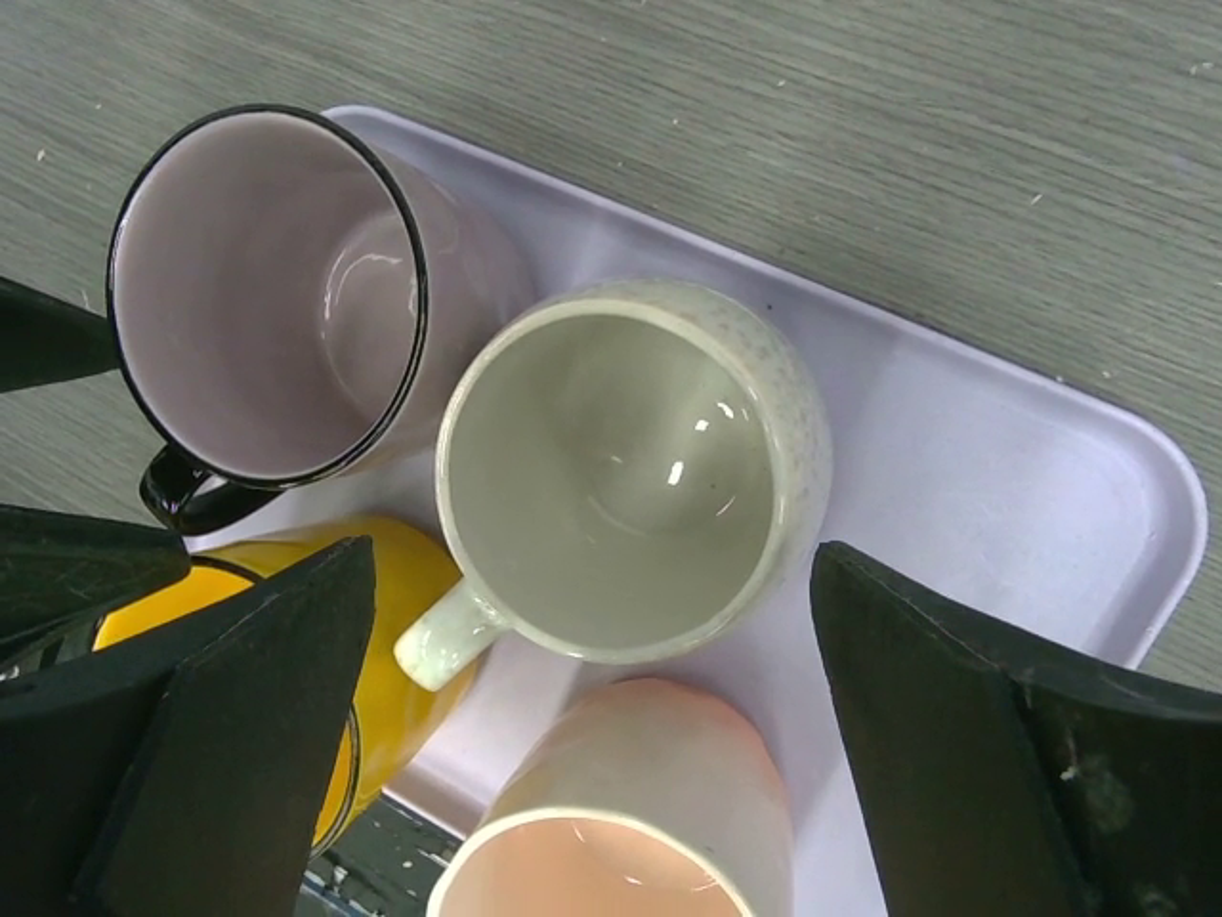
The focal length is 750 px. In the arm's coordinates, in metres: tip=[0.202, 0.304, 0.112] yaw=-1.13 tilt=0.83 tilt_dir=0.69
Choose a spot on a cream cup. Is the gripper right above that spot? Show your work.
Cream cup: at (631, 480)
Spot straight below the gripper: (672, 501)
Error right in the picture ≈ -0.014 m
Error up in the picture ≈ 0.006 m
Picture right, in the arm's axes = (cos(yaw), sin(yaw)) = (cos(-1.13), sin(-1.13)) = (0.427, -0.904)
Picture up, in the arm's axes = (-sin(yaw), cos(yaw)) = (0.904, 0.427)
Move = error right × picture right + error up × picture up = -0.014 × (0.427, -0.904) + 0.006 × (0.904, 0.427) = (-0.001, 0.015) m
Target = tip + move = (0.202, 0.304) + (-0.001, 0.015) = (0.201, 0.319) m
Distance to move = √((-0.001)² + 0.015²) = 0.015 m
Lined up (within 0.02 m)? 0.015 < 0.02, so yes
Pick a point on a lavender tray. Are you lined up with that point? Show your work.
Lavender tray: at (993, 497)
Spot straight below the gripper: (672, 501)
Error right in the picture ≈ 0.094 m
Error up in the picture ≈ 0.003 m
Picture right, in the arm's axes = (cos(yaw), sin(yaw)) = (cos(-1.13), sin(-1.13)) = (0.427, -0.904)
Picture up, in the arm's axes = (-sin(yaw), cos(yaw)) = (0.904, 0.427)
Move = error right × picture right + error up × picture up = 0.094 × (0.427, -0.904) + 0.003 × (0.904, 0.427) = (0.043, -0.084) m
Target = tip + move = (0.202, 0.304) + (0.043, -0.084) = (0.245, 0.220) m
Distance to move = √(0.043² + (-0.084)²) = 0.094 m
Lined up (within 0.02 m)? 0.094 ≥ 0.02, so no
